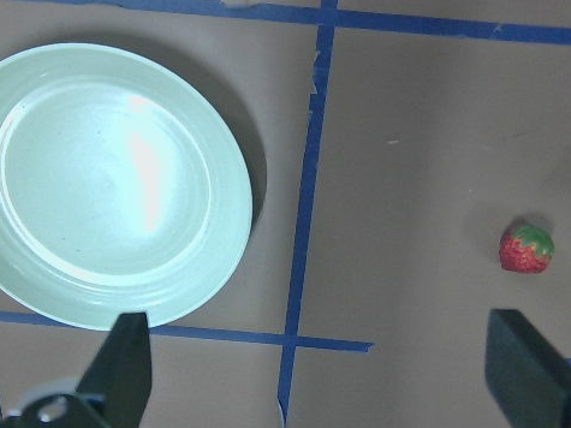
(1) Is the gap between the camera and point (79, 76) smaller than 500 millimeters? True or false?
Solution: True
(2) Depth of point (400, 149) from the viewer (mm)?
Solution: 359 millimeters
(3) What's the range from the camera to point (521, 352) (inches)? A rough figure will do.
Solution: 5 inches
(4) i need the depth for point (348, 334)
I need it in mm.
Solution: 424 millimeters
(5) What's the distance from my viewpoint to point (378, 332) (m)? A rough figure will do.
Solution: 0.42 meters
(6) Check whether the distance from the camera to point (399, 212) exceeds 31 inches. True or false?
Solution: False
